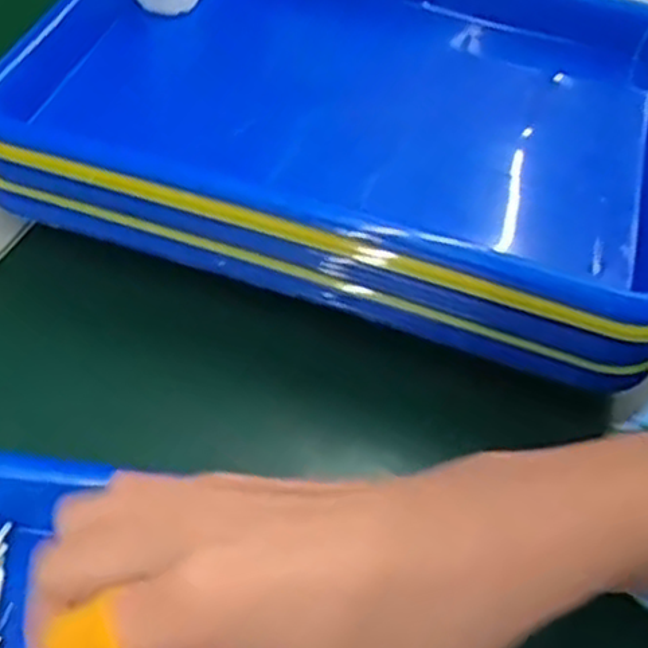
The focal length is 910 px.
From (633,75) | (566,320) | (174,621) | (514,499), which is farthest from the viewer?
(633,75)

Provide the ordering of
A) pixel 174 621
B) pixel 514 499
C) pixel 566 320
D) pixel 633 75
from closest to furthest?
pixel 174 621
pixel 514 499
pixel 566 320
pixel 633 75

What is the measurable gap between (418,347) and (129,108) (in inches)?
8.40

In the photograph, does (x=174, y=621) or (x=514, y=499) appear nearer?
(x=174, y=621)

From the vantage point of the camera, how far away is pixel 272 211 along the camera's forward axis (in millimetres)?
387

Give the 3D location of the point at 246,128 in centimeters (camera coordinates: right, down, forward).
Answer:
(-4.5, -11.2, 51.5)

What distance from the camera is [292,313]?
1.380 feet

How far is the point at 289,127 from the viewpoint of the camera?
0.518m

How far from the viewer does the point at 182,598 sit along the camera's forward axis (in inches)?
9.14

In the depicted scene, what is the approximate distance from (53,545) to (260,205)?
0.173 meters

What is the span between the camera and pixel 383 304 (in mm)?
404

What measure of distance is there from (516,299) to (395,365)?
6.8cm

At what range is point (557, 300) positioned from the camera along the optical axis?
0.376 m

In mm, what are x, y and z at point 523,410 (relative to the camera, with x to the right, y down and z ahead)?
(87, 38, 419)

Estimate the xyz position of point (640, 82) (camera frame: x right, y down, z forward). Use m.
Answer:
(0.169, -0.131, 0.511)

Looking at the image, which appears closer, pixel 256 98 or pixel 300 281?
pixel 300 281

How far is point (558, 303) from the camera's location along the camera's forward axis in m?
0.377

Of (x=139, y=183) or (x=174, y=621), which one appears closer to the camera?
(x=174, y=621)

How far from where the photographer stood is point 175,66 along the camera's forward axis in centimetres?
51.2

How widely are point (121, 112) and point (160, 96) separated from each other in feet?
0.092

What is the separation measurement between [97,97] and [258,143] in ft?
0.309

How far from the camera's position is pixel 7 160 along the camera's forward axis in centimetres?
40.4

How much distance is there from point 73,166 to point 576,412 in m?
0.247
